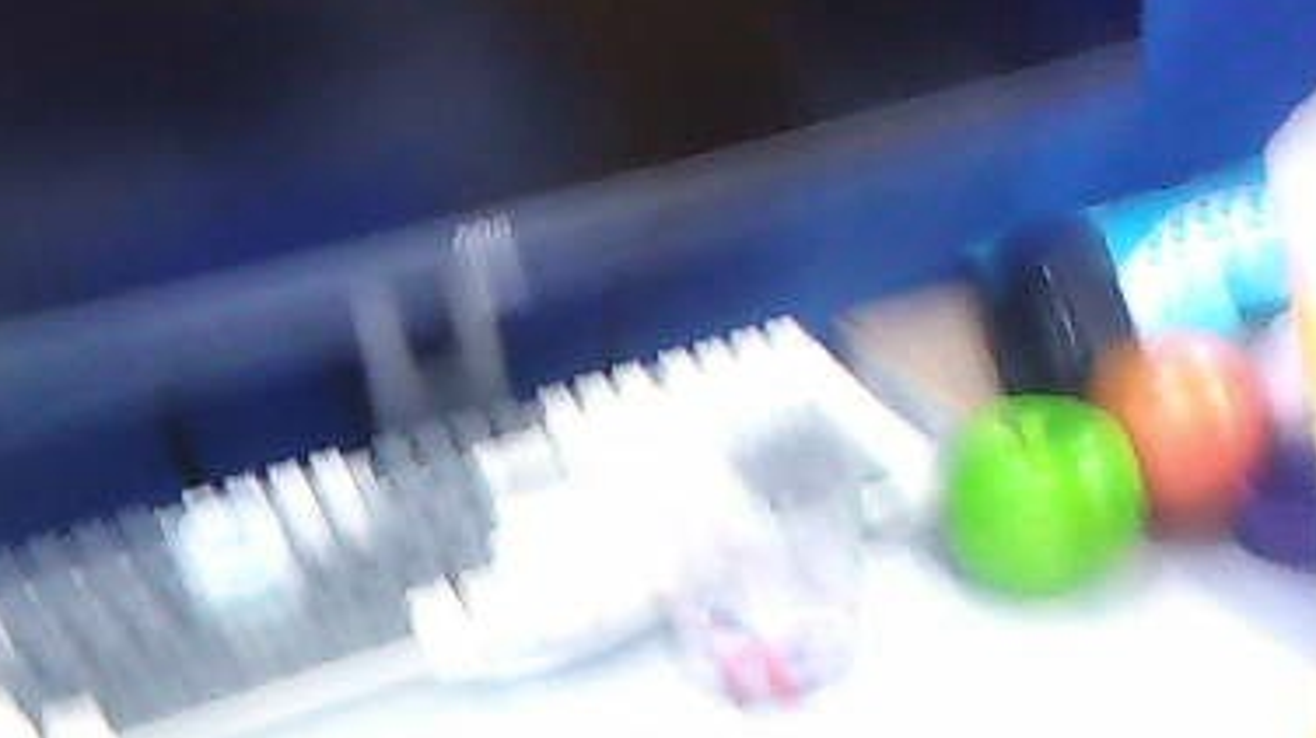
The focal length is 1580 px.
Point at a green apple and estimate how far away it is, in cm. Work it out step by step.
Location: (1048, 491)
Edge pixels: (946, 494), (1142, 494)
Span in pixels = 1142 - 946 = 196 px
Physical span: about 7.7 cm
Distance from the camera = focal length * physical span / span in pixels = 1580 * 7.7 / 196 = 62.1 cm
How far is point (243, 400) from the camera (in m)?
0.750
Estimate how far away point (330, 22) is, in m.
0.548
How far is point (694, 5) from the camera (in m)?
0.599
